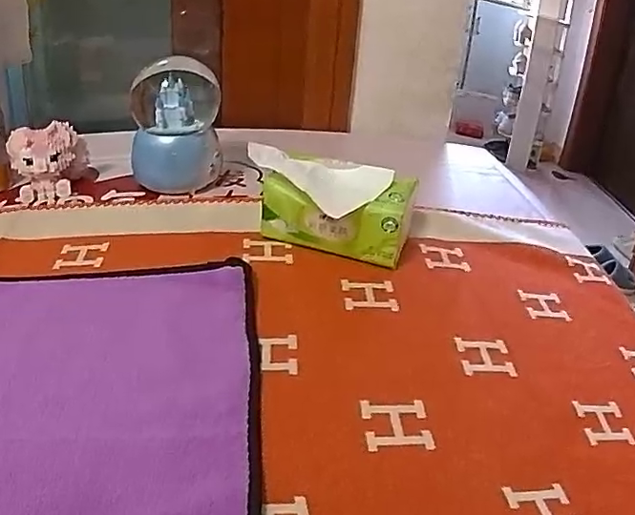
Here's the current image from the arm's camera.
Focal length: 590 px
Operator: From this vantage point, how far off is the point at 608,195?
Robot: 3.075 m.
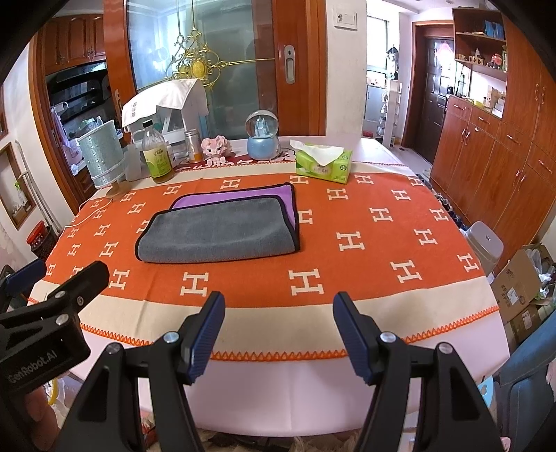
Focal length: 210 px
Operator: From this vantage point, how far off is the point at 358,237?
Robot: 0.370 m.
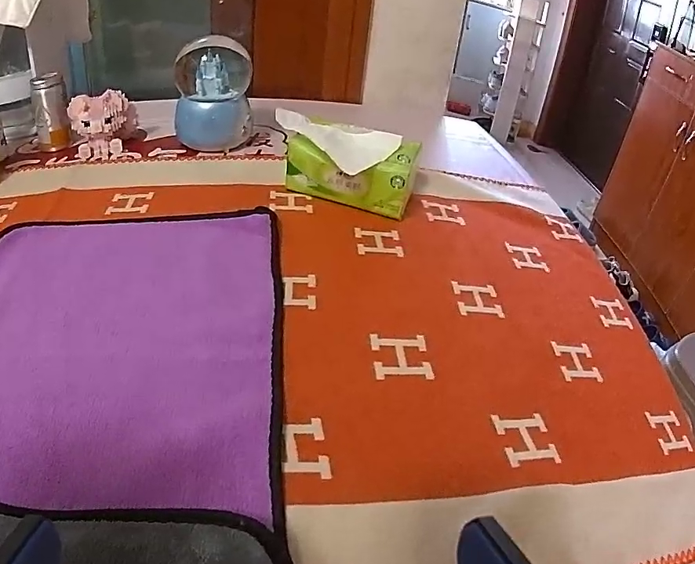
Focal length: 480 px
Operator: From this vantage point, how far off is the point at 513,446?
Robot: 0.319 m.
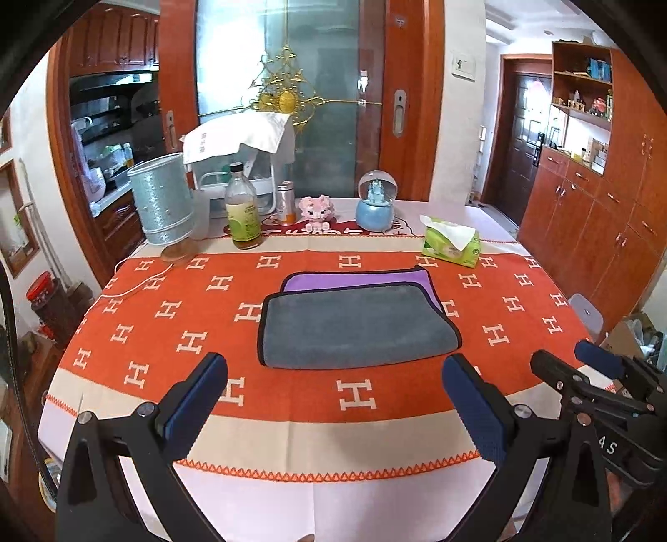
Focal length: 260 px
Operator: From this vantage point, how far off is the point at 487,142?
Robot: 2.472 m.
